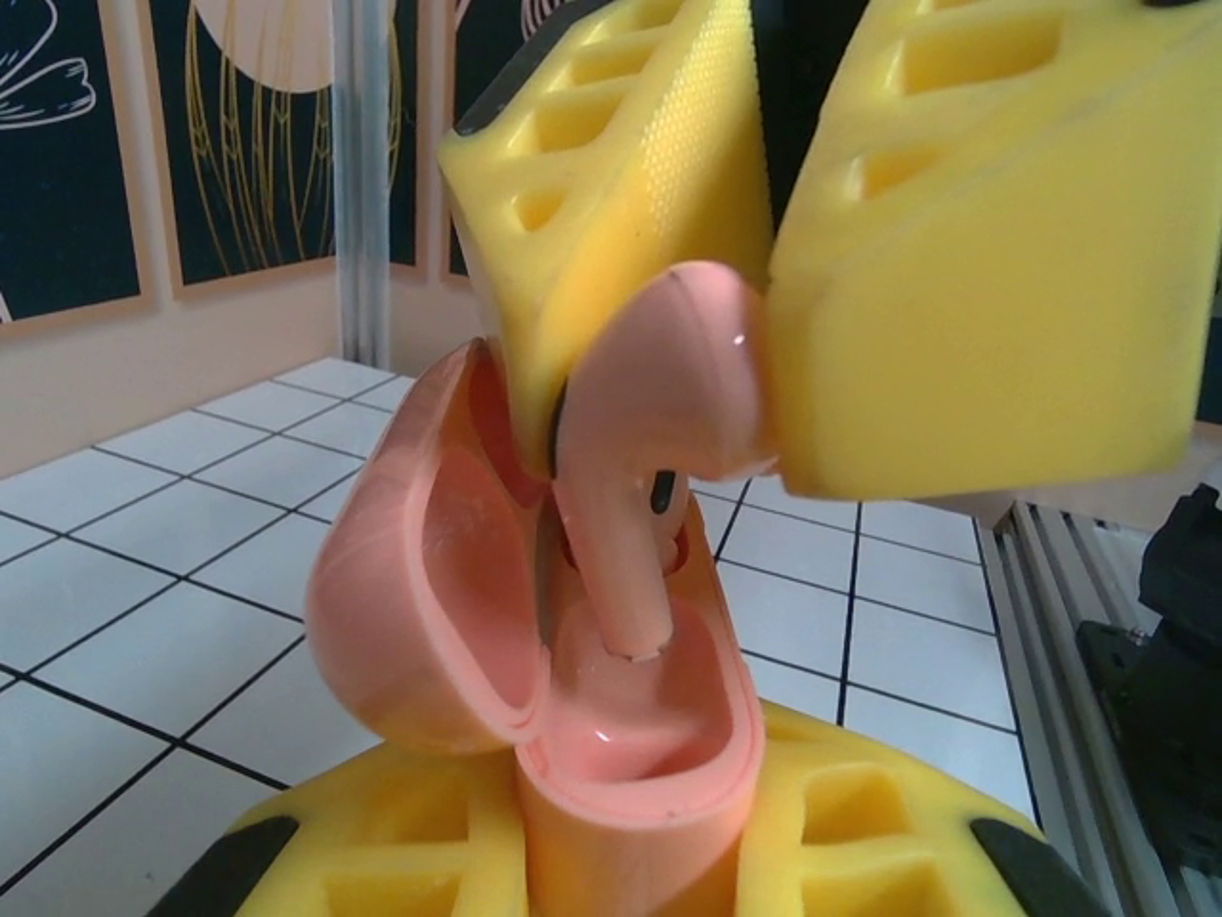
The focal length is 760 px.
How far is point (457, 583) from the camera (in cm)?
6.6
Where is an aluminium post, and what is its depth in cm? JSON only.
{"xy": [361, 170], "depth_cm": 81.1}
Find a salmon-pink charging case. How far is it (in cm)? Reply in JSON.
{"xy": [631, 763], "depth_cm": 6.8}
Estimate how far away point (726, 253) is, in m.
0.081
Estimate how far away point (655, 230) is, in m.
0.066
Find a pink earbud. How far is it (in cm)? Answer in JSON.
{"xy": [659, 411], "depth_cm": 4.9}
